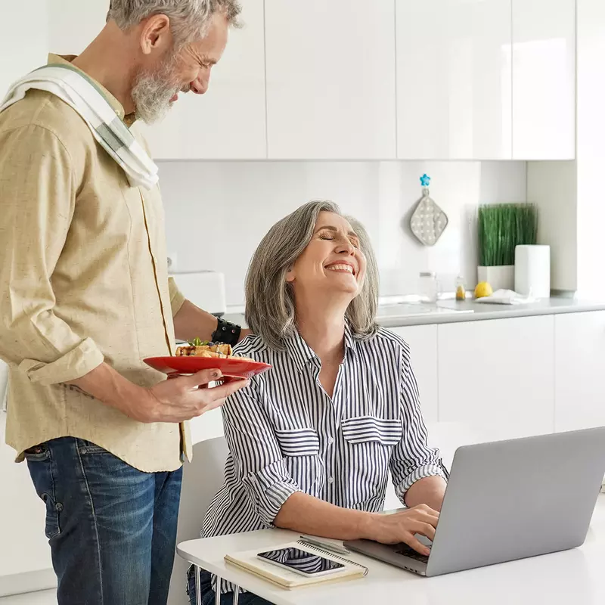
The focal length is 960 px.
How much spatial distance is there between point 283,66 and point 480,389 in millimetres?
1524

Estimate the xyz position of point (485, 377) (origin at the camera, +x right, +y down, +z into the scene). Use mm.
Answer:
(753, 310, 3967)

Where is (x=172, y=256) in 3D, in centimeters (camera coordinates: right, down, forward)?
(-53, -19, 393)

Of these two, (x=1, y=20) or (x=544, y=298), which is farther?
(x=544, y=298)

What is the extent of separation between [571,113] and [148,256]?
323 centimetres

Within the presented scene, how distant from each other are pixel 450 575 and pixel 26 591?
7.65 feet

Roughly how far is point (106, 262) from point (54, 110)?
0.80 ft

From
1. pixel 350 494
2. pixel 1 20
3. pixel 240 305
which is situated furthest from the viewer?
pixel 240 305

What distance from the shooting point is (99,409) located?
150cm

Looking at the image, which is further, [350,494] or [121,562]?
[350,494]

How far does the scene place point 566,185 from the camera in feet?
14.7

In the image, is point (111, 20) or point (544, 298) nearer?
point (111, 20)

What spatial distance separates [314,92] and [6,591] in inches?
84.6

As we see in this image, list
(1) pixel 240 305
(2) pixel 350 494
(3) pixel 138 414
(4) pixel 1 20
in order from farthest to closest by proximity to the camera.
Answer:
(1) pixel 240 305 → (4) pixel 1 20 → (2) pixel 350 494 → (3) pixel 138 414

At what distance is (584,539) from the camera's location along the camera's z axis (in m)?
1.55

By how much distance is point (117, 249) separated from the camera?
60.0 inches

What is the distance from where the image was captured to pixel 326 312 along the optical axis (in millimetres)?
1981

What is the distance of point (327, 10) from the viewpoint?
3758 mm

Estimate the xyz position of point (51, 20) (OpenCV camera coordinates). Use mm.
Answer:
(-856, -962, 3277)

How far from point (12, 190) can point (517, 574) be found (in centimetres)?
93

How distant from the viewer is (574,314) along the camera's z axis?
4172 mm

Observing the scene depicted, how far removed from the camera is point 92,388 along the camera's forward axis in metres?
1.44

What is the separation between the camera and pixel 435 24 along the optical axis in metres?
4.00
